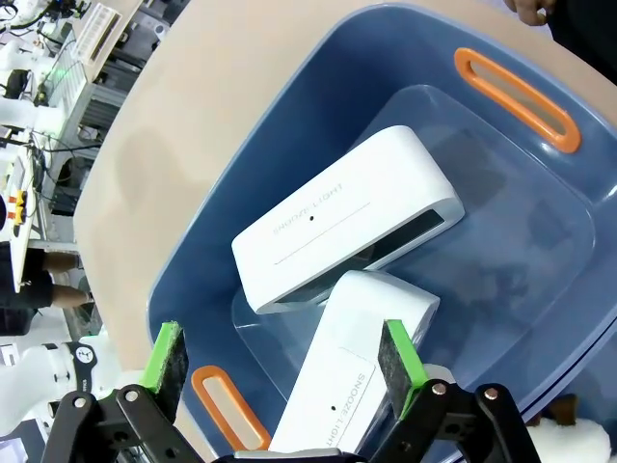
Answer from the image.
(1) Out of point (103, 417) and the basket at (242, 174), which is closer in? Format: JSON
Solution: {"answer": "point (103, 417)"}
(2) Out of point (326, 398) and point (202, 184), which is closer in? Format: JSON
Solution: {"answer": "point (326, 398)"}
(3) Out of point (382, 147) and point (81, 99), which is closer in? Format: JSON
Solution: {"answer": "point (382, 147)"}
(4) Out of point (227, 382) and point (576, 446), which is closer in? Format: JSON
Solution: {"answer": "point (576, 446)"}
